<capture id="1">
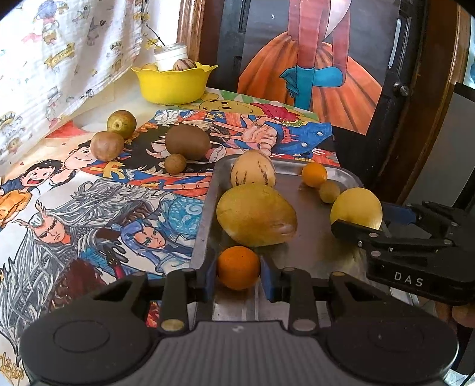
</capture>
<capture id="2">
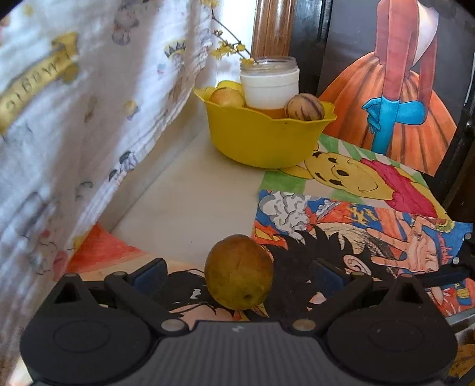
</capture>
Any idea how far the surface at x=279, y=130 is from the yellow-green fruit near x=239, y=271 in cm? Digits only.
17.8
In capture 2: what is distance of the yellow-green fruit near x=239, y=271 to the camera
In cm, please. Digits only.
13.9
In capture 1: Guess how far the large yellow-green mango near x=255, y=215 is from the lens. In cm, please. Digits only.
17.2
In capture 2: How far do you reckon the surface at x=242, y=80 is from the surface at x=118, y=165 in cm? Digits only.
19.4
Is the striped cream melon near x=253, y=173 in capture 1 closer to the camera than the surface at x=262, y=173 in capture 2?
Yes
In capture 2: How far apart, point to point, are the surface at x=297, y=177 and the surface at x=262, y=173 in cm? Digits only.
5.5
